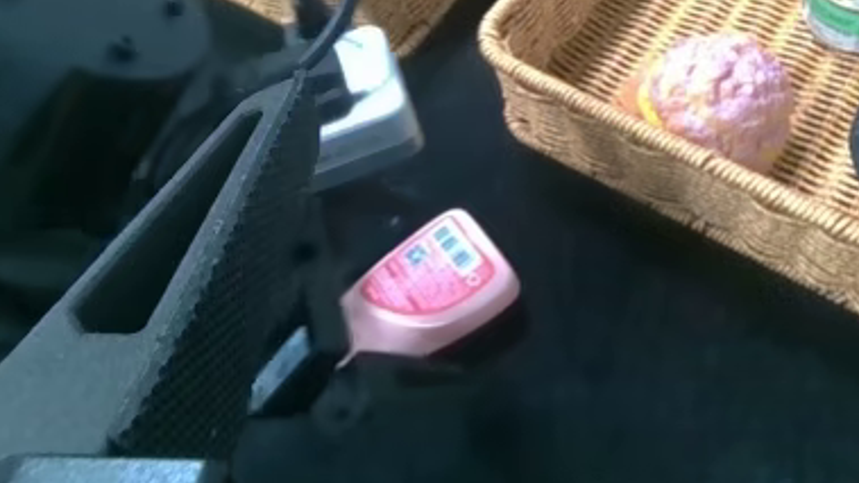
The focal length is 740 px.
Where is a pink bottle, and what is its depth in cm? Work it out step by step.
Position in the image: (440, 284)
Opposite edges: (388, 256), (453, 341)
Size in the image = √((453 − 388)² + (341 − 256)²) = 107 px
Actual size ≈ 5.0 cm
Depth = focal length × actual size ÷ size in the image = 740 × 5.0 ÷ 107 = 34.6 cm
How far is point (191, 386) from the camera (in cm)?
7.9
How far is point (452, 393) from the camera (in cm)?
33.0
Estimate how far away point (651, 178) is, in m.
0.341
